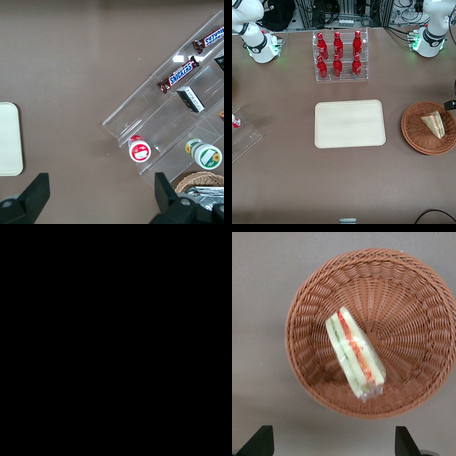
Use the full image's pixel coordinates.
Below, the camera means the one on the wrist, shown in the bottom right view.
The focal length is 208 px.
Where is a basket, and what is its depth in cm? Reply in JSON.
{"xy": [374, 285], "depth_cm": 35.3}
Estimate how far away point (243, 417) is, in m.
0.477
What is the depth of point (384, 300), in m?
0.358
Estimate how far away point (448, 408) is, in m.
0.447
